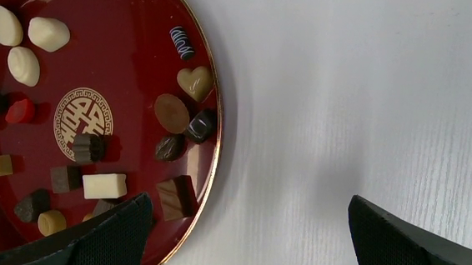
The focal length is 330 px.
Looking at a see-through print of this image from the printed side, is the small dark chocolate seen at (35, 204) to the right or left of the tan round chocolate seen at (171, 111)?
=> left
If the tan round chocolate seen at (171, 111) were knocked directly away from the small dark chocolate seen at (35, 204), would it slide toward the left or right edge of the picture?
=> right
